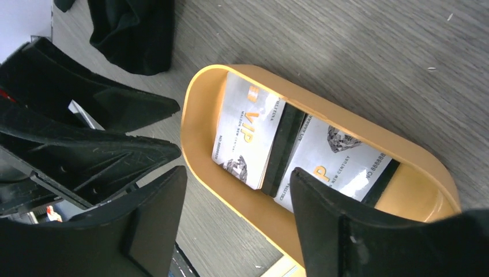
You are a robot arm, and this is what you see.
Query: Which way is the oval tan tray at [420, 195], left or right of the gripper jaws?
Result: Right.
